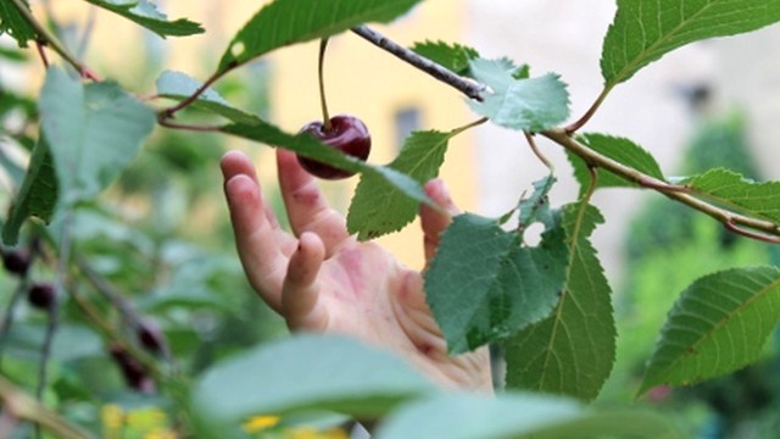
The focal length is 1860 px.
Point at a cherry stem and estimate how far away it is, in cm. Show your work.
Pixel: (323, 85)
Edges: (321, 40), (326, 131)
Apparent size = √((326 - 321)² + (131 - 40)²) = 91 px
Physical size ≈ 2.8 cm
Distance = focal length · physical size / apparent size = 1860 · 2.8 / 91 = 57.2 cm
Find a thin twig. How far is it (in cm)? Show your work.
Pixel: (423, 64)
Edges: (352, 28), (482, 98)
Apparent size = √((482 - 352)² + (98 - 28)²) = 148 px
Physical size ≈ 4.2 cm
Distance = focal length · physical size / apparent size = 1860 · 4.2 / 148 = 52.8 cm
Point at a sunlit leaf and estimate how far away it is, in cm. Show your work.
Pixel: (519, 96)
Edges: (471, 72), (568, 115)
Apparent size = √((568 - 471)² + (115 - 72)²) = 106 px
Physical size ≈ 2.9 cm
Distance = focal length · physical size / apparent size = 1860 · 2.9 / 106 = 50.9 cm
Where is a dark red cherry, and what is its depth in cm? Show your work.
Pixel: (340, 140)
Edges: (306, 170), (363, 123)
Apparent size = √((363 - 306)² + (170 - 123)²) = 74 px
Physical size ≈ 2.3 cm
Distance = focal length · physical size / apparent size = 1860 · 2.3 / 74 = 57.8 cm
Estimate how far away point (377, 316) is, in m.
0.755
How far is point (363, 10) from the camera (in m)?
0.453
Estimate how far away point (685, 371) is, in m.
0.640
